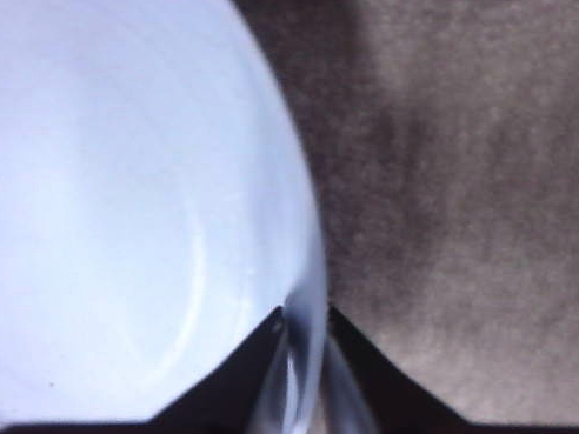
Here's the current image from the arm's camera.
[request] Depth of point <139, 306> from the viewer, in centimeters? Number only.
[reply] 15.9
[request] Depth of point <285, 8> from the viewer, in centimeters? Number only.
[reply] 12.5
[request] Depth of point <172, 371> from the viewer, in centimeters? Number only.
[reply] 16.1
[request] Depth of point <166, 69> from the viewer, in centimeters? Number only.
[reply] 13.7
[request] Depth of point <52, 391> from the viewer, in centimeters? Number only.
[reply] 18.0
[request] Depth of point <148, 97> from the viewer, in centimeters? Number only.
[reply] 14.0
